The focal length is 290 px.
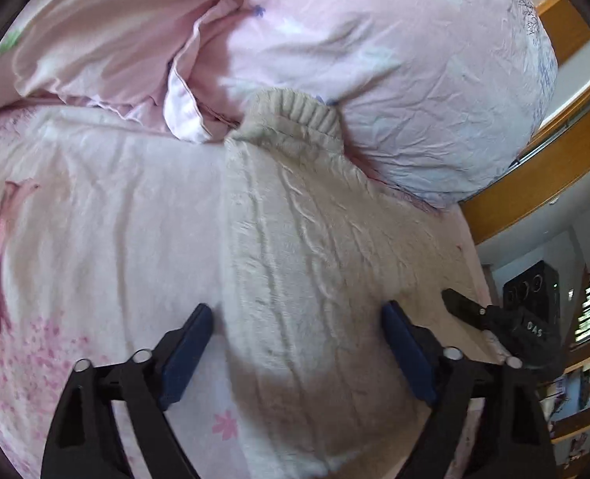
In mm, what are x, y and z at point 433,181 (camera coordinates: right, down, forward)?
(160, -69, 264)

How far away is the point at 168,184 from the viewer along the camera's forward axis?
14.0cm

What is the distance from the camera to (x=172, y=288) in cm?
11.6

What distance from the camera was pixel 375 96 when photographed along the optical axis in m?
0.162

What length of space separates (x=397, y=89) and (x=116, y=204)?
198 mm

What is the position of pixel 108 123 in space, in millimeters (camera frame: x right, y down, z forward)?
(-132, -83, 133)

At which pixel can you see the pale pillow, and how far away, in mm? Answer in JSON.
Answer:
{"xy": [416, 96], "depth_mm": 161}

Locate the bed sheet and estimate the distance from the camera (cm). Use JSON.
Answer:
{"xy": [103, 241], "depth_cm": 10.5}

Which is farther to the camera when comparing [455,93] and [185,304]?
[455,93]

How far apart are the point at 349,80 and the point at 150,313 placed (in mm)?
183

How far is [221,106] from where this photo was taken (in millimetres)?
170

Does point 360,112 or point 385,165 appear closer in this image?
point 360,112

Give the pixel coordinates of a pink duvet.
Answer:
(103,45)

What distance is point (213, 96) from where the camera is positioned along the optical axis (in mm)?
163

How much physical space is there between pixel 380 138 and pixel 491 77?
0.425 feet

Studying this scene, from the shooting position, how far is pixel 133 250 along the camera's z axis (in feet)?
0.371

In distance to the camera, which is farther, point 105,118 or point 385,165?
point 385,165

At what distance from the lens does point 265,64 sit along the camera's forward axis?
0.497ft

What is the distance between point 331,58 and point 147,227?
15.3cm

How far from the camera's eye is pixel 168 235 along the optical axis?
0.419ft
